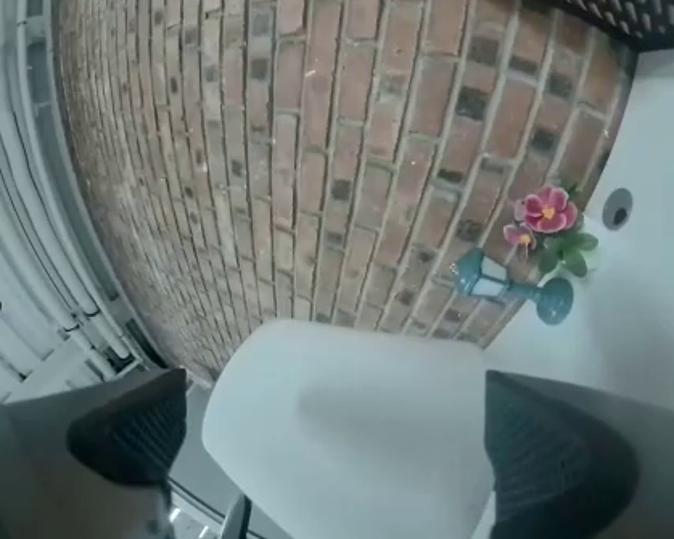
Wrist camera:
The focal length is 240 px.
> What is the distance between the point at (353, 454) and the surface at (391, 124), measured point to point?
~0.391m.
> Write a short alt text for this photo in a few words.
Pink flowers and a small lamp post
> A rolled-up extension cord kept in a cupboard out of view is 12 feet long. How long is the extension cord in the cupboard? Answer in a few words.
12 feet
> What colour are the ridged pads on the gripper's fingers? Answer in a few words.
Dark grey or black
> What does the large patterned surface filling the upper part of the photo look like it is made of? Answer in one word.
Brick
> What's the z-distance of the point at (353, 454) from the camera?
~0.095m.
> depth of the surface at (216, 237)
~0.618m.
